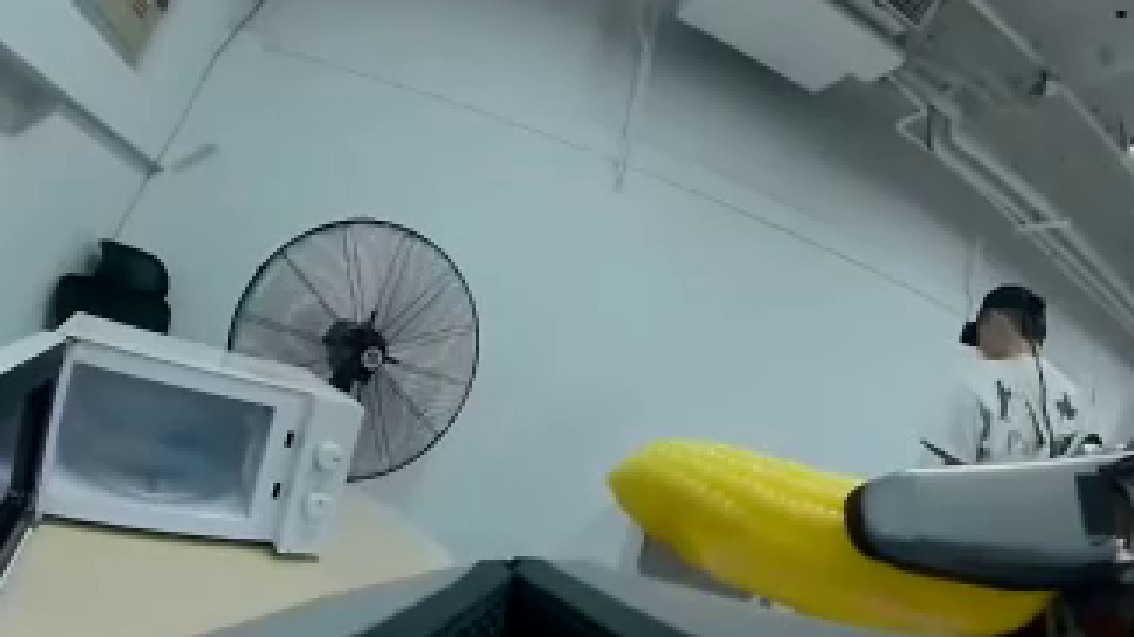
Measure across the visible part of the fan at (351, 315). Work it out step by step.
Real size: about 71.5 cm
Opposite edges: (287, 246), (449, 421)
Apparent size = sqrt((449 - 287)^2 + (421 - 246)^2) = 238 px
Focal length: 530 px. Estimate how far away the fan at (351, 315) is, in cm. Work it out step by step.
Depth = focal length * real size / apparent size = 530 * 71.5 / 238 = 159.2 cm
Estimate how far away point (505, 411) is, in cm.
211.9
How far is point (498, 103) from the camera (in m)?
2.17
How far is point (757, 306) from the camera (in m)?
2.40
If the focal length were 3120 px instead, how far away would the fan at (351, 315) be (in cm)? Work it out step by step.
Depth = focal length * real size / apparent size = 3120 * 71.5 / 238 = 937.3 cm
